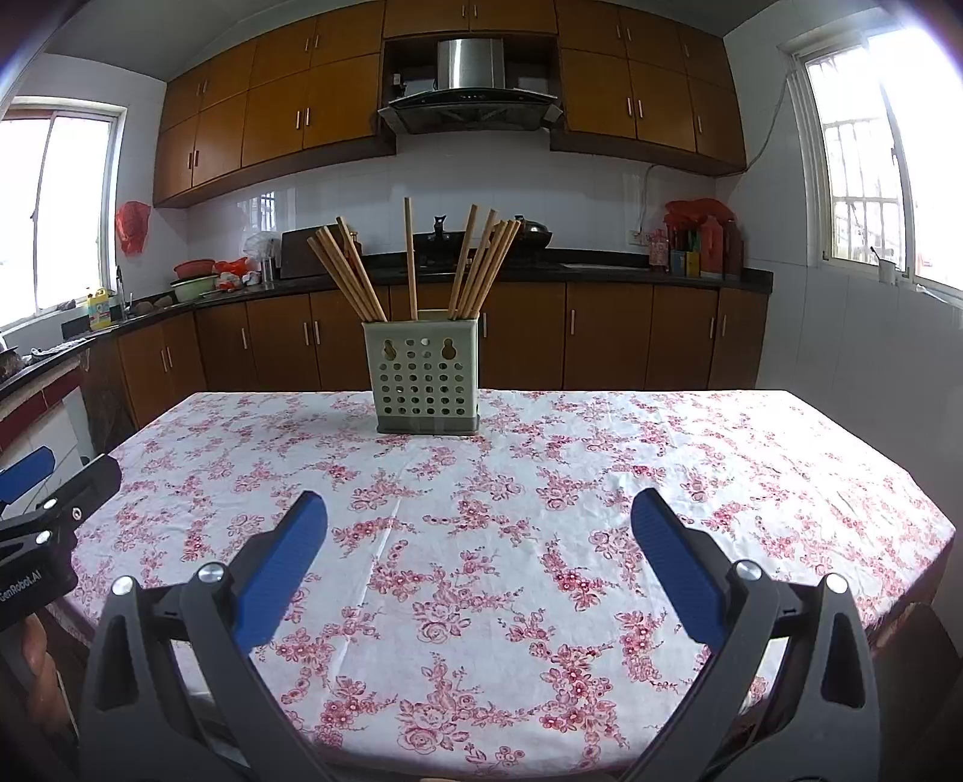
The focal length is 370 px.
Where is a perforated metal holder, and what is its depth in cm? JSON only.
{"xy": [422, 365], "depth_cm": 42.2}
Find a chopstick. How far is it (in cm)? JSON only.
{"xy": [452, 302], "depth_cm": 38.4}
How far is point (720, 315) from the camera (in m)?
1.526
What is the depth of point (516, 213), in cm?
190.1
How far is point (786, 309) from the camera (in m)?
1.356
